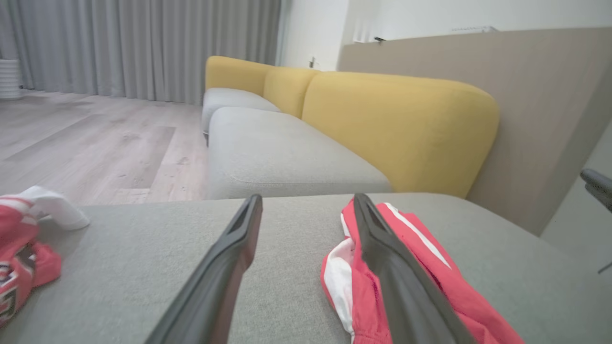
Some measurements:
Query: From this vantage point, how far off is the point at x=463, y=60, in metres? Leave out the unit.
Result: 0.927
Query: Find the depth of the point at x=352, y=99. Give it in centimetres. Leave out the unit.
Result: 110.3
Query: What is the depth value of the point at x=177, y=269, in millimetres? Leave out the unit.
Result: 250
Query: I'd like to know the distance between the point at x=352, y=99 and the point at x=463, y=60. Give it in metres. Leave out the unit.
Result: 0.468
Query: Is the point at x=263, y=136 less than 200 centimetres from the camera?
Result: Yes.
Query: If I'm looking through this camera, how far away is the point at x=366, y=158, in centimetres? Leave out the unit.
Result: 97.6
